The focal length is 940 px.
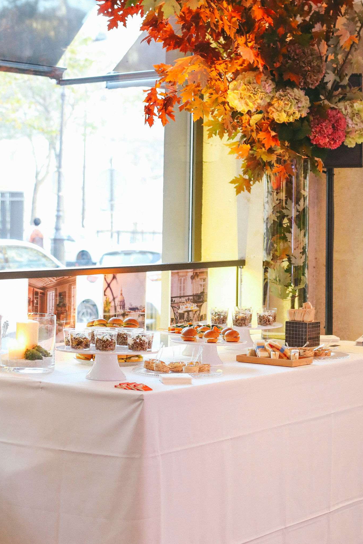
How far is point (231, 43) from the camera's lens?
3.70 m

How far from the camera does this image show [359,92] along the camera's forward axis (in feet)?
12.4

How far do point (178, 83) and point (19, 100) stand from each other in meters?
0.70

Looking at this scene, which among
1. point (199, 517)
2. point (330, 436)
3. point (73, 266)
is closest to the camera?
point (199, 517)

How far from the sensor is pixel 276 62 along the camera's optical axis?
365cm

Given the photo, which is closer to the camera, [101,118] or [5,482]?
[5,482]

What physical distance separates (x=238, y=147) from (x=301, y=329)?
0.85 m

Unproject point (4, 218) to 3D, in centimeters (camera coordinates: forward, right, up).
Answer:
(389, -73, 22)

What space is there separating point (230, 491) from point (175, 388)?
1.40 ft

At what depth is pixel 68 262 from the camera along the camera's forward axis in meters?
4.18

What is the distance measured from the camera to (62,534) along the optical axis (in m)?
2.84

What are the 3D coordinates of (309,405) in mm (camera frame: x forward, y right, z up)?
(3322, 448, -469)

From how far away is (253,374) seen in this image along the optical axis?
10.2 feet

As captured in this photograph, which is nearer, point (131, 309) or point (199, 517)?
point (199, 517)

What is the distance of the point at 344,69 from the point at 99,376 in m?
1.81

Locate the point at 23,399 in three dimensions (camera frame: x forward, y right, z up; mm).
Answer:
(2918, -488, -393)

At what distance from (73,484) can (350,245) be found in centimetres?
240

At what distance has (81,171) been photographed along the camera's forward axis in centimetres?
423

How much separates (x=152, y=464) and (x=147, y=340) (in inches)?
24.4

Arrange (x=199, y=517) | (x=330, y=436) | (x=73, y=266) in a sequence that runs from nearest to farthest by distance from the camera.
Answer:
(x=199, y=517)
(x=330, y=436)
(x=73, y=266)

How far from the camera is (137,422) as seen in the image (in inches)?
107

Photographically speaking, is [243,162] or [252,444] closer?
[252,444]

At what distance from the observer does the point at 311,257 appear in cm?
482
